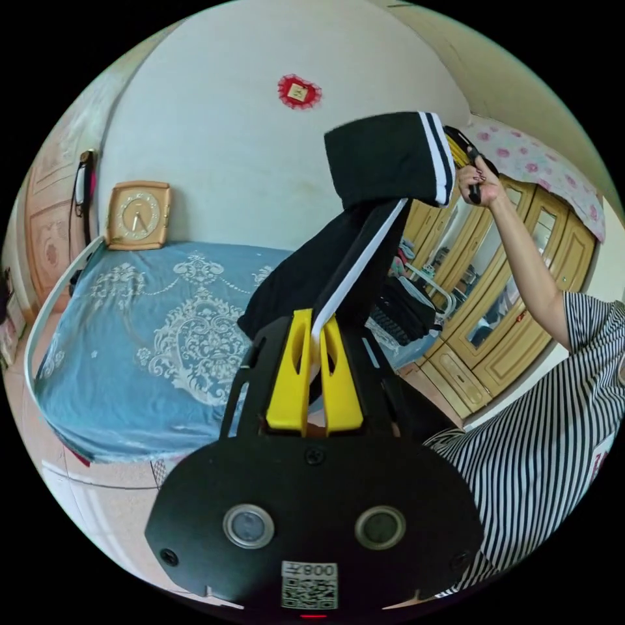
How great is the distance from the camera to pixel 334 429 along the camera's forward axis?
6.1cm

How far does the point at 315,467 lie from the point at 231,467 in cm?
2.6

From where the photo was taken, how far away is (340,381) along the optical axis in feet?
0.250

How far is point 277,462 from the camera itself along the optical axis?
45mm

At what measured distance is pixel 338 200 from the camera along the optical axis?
106.3 cm

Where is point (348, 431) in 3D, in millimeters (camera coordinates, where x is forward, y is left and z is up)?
(61, -13, -43)

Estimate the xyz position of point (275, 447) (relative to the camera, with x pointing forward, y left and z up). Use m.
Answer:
(0.049, 0.012, -0.041)

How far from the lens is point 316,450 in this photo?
0.049m

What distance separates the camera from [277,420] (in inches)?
2.40

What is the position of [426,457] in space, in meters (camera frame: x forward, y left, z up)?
(0.043, -0.037, -0.046)

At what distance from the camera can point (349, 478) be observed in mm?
41

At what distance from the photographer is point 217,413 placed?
13.26 inches

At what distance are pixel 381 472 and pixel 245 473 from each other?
4.1 cm

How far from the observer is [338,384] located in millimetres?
75

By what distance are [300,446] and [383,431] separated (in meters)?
0.031

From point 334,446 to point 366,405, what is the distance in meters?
0.023
